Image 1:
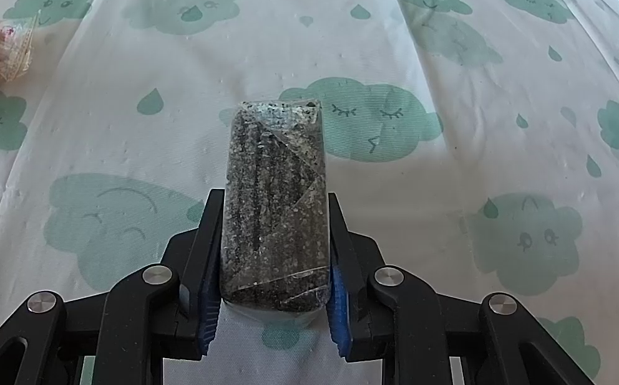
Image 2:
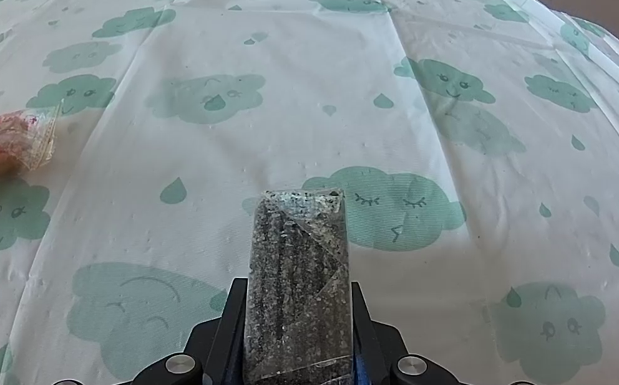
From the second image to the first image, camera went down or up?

Down.

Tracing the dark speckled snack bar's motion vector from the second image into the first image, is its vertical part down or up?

Up.

